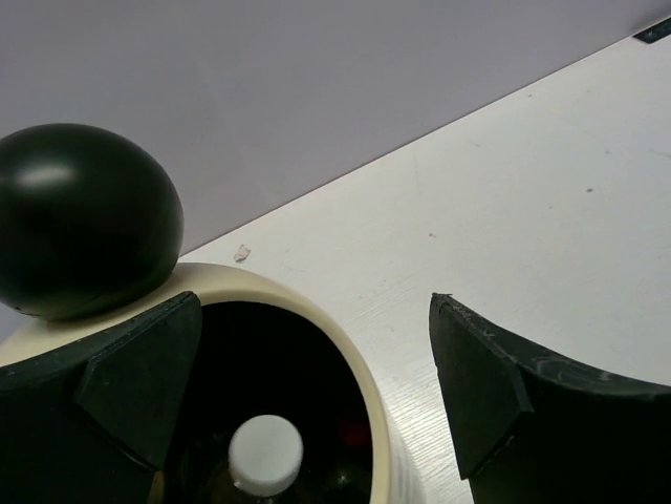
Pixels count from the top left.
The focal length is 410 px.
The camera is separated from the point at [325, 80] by 20.0in.
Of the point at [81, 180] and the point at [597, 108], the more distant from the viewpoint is the point at [597, 108].
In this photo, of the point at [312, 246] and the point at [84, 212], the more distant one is the point at [312, 246].
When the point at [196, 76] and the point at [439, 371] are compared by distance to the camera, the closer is the point at [439, 371].
